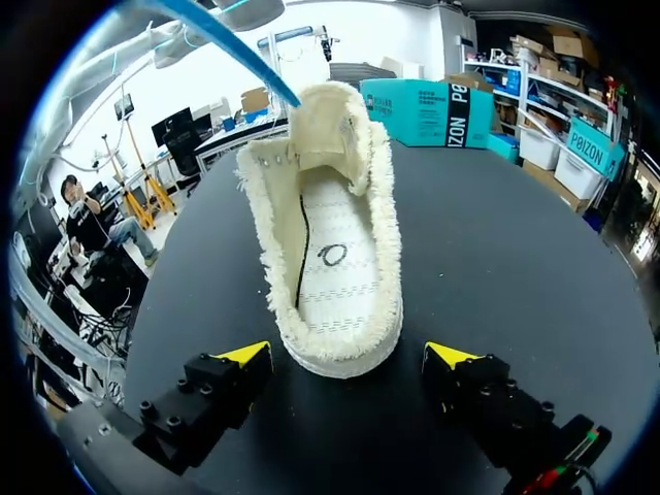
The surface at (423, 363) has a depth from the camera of 115 mm.
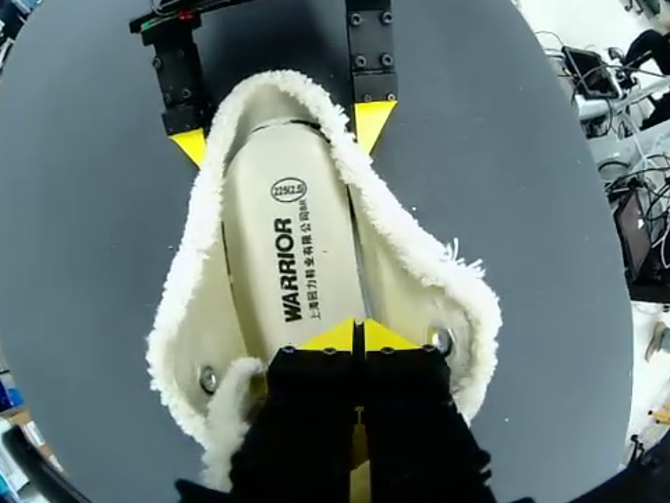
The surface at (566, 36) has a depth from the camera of 922 mm.
